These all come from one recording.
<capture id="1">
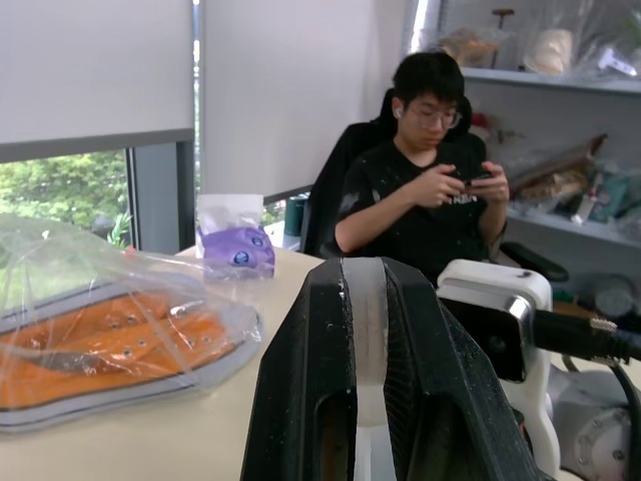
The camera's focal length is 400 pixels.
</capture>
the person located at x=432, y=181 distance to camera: 928 millimeters.
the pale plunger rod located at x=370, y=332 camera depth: 87 millimeters.
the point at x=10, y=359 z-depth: 319 millimeters.
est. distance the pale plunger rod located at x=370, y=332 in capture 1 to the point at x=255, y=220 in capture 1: 552 millimeters.
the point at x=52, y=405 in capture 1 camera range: 334 millimeters.
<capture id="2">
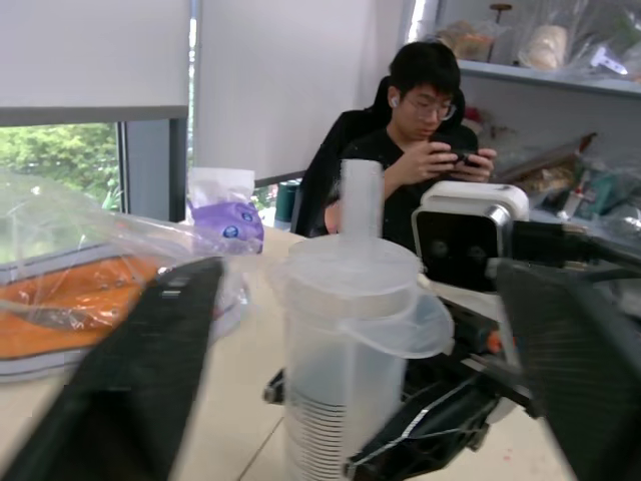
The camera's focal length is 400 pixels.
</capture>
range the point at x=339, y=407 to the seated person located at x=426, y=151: 752 millimeters.
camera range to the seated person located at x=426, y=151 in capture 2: 813 millimeters.
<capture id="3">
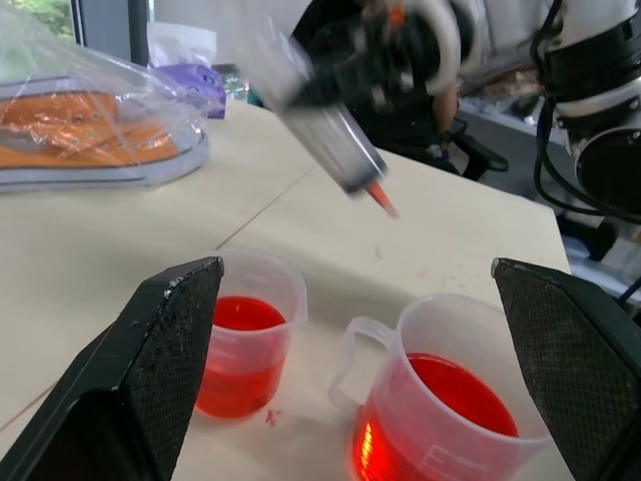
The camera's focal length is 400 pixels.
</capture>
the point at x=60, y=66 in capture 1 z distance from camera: 659 millimeters.
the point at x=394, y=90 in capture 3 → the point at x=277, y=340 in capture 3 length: 161 millimeters.
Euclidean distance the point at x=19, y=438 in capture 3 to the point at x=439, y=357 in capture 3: 235 millimeters.
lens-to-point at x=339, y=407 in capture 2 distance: 132 millimeters.
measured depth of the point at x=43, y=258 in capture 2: 340 millimeters.
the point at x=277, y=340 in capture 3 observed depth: 233 millimeters.
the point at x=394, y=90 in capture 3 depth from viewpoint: 229 millimeters.
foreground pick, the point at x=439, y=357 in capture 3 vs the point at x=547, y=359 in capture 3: The point at x=547, y=359 in capture 3.
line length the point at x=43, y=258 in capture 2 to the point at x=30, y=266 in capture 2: 12 millimeters.
